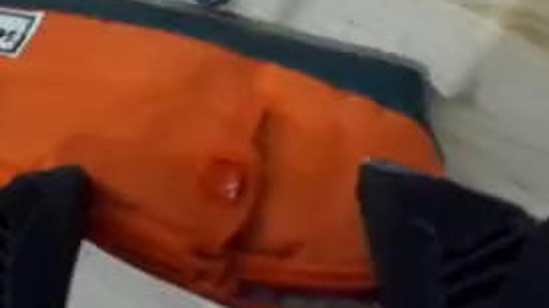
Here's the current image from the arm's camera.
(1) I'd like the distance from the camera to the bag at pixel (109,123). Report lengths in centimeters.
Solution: 22.9
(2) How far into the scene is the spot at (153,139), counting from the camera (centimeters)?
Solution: 22.6
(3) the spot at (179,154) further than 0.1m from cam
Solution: Yes.
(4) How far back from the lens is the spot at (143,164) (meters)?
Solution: 0.221
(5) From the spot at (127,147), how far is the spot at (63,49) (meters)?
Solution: 0.051
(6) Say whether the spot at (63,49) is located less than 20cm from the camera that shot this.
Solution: No.
